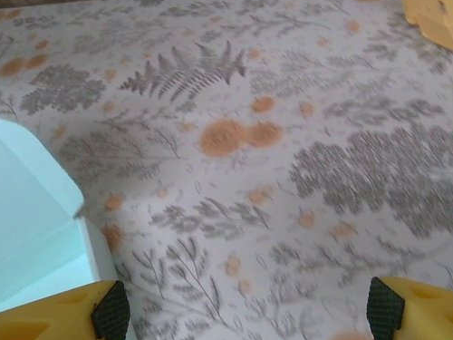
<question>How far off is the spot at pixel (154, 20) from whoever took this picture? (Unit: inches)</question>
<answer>About 19.6 in</answer>
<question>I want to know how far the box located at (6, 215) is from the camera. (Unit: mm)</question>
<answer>About 271 mm</answer>
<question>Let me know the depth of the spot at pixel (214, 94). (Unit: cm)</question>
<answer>About 38.8 cm</answer>
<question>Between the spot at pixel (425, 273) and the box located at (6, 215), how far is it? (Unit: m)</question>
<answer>About 0.307 m</answer>
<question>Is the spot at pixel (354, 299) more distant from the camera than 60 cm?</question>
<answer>No</answer>
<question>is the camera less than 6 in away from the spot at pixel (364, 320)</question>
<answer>No</answer>
